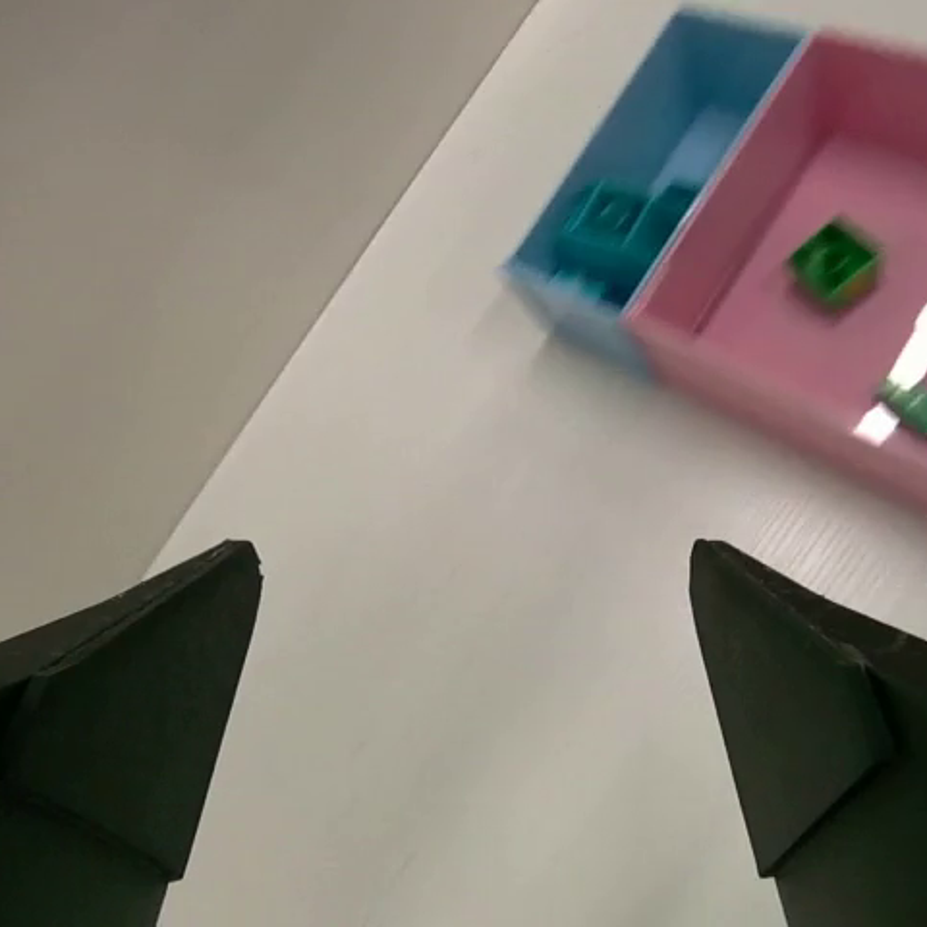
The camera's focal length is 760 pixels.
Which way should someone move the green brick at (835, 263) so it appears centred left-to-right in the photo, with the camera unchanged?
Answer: Left.
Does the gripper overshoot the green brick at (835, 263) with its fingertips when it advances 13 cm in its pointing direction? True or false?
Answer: False.
